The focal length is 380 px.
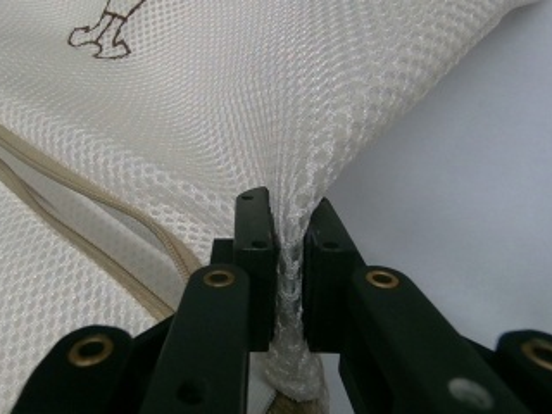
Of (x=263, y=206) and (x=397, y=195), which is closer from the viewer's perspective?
(x=263, y=206)

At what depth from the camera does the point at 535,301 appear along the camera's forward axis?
138 millimetres

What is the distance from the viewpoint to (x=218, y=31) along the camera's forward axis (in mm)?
191

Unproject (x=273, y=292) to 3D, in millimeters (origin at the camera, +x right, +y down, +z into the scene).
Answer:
(-1, 18, 79)

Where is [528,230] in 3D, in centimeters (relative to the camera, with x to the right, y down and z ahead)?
(9.5, 0.9, 14.9)

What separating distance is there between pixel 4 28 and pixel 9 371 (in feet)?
0.664

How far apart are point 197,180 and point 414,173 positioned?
0.093m

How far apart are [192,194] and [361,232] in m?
0.070

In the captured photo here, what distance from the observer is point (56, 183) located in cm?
15.2

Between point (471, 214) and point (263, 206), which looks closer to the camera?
point (263, 206)

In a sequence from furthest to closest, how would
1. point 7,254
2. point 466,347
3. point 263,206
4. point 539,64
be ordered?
1. point 539,64
2. point 7,254
3. point 263,206
4. point 466,347

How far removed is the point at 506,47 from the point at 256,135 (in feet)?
0.451

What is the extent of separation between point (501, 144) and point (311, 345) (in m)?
0.137

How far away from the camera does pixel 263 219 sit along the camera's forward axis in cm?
8.7

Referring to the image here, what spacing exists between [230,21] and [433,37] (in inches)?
4.43

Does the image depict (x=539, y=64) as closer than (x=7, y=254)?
No

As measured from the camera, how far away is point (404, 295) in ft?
0.215

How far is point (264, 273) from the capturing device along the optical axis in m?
0.077

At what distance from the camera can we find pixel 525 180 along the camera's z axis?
0.159 m

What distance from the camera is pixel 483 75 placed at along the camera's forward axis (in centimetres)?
18.5

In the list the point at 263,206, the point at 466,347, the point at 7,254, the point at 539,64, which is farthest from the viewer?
the point at 539,64

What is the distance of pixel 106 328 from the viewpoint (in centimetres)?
5.8

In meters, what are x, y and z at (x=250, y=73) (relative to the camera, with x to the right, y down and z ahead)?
(-0.012, -0.062, 0.172)
